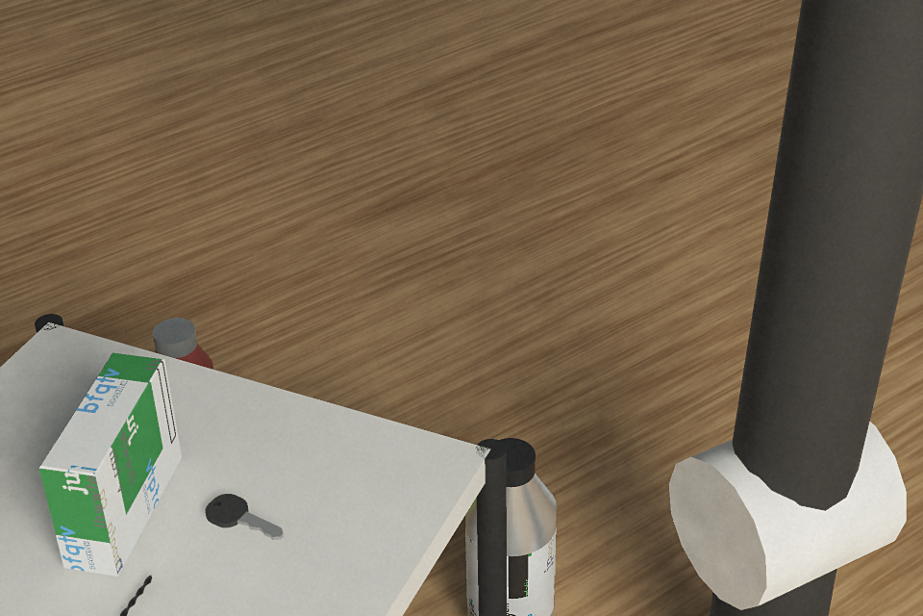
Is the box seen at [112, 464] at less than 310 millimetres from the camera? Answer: Nope
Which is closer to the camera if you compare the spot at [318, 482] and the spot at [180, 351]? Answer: spot at [318, 482]
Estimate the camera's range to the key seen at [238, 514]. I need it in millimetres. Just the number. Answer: 792
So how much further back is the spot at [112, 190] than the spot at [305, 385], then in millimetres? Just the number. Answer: 235
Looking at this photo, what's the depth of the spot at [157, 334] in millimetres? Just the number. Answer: 1084
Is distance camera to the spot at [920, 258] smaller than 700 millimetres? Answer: Nope
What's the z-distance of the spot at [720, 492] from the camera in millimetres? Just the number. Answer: 806
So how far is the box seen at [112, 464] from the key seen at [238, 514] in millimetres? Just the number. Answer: 82
